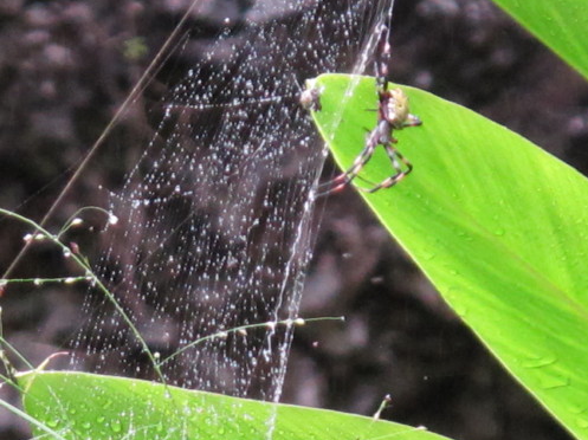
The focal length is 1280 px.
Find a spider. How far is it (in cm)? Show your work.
Position in the image: (381, 135)
Endpoints: (362, 191), (385, 28)
Apparent span = √((385 - 362)² + (191 - 28)²) = 165 px
Actual span ≈ 5.0 cm
Distance from the camera = focal length · actual span / apparent span = 1280 · 5.0 / 165 = 38.8 cm
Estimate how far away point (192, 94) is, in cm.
54.4
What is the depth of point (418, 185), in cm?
39.3
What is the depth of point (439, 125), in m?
0.399
